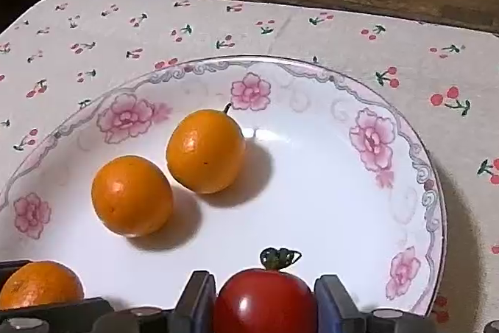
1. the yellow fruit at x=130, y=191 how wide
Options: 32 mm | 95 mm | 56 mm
32 mm
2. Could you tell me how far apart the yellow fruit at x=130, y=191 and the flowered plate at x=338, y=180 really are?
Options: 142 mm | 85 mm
85 mm
